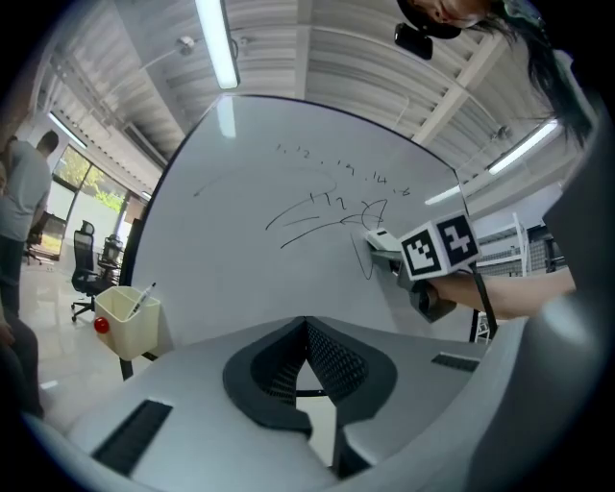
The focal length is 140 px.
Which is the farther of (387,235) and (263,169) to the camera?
(263,169)

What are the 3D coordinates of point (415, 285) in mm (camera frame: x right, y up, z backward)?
(170, -64, -190)

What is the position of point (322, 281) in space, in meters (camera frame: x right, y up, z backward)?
(0.033, -0.076, -0.294)

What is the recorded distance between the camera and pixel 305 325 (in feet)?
0.326

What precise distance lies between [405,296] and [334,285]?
20.1 cm

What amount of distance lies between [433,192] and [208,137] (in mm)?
813

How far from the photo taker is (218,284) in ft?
0.837

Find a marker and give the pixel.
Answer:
[142, 299]

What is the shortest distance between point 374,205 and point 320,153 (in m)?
0.212

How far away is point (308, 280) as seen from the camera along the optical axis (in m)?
0.290

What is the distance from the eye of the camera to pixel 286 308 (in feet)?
0.882

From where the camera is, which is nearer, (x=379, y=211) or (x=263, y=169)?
(x=263, y=169)

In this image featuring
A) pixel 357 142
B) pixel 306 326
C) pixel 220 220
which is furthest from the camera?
pixel 357 142

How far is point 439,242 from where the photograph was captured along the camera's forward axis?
13.1cm

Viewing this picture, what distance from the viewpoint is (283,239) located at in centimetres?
30.0

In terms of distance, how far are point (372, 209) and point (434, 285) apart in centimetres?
24.1

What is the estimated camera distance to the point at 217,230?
0.914 feet

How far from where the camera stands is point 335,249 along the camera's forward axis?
0.316 metres
